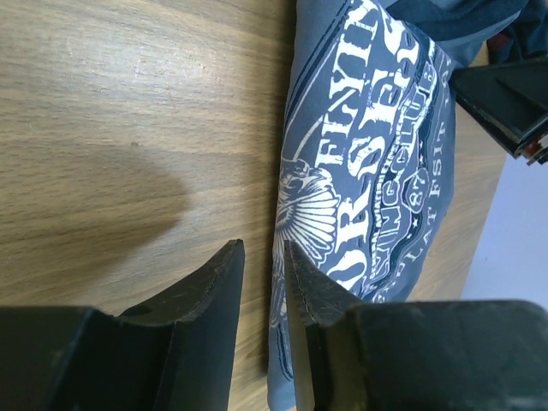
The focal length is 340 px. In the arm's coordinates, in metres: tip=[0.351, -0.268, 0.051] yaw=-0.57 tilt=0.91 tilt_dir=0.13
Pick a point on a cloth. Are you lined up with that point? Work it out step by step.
Cloth: pixel (524, 40)
Going straight down, the gripper lands at: (216, 225)
Error right in the picture ≈ 0.374 m
Error up in the picture ≈ 0.111 m
Picture right, in the arm's axes = (cos(yaw), sin(yaw)) = (cos(-0.57), sin(-0.57)) = (0.842, -0.540)
Picture up, in the arm's axes = (-sin(yaw), cos(yaw)) = (0.540, 0.842)
Move = error right × picture right + error up × picture up = 0.374 × (0.842, -0.540) + 0.111 × (0.540, 0.842) = (0.375, -0.108) m
Goal = tip + move = (0.351, -0.268) + (0.375, -0.108) = (0.726, -0.376) m
Distance to move = √(0.375² + (-0.108)²) = 0.390 m
Lined up (within 0.02 m)? 0.390 ≥ 0.02, so no
